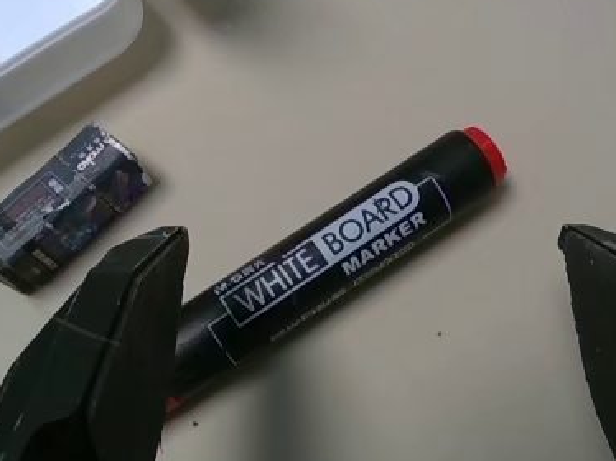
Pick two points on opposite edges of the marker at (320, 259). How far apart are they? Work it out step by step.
Real size ≈ 1.8 cm
Edge pixels: (300, 228), (345, 296)
Apparent size = √((345 − 300)² + (296 − 228)²) = 82 px
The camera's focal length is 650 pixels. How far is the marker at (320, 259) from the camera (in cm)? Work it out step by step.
Depth = focal length × real size / apparent size = 650 × 1.8 / 82 = 14.3 cm
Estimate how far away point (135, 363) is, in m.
0.10
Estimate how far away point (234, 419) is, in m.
0.15
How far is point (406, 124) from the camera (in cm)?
17.2
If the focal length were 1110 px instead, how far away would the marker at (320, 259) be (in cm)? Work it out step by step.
Depth = focal length × real size / apparent size = 1110 × 1.8 / 82 = 24.4 cm
